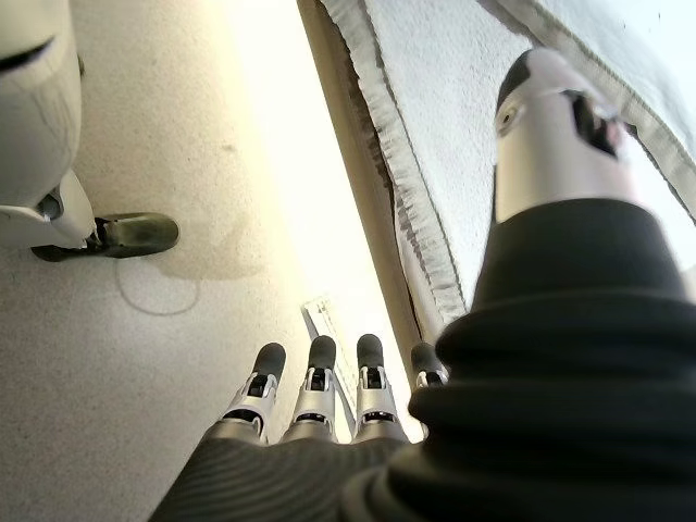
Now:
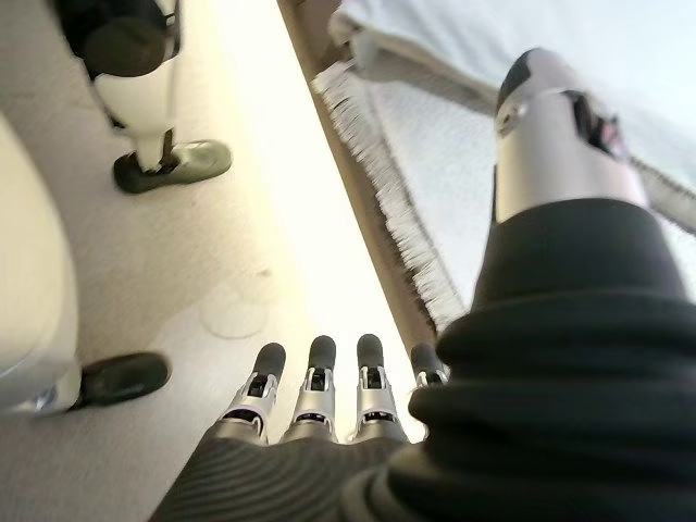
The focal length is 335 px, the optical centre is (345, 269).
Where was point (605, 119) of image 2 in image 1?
on the gripper
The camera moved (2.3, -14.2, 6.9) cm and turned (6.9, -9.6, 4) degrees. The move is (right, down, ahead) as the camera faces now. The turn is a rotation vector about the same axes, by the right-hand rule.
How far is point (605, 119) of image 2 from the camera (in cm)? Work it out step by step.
Same point in image 1: it moves with the camera, so can't triangulate
Depth by eye ≈ 6.5 cm
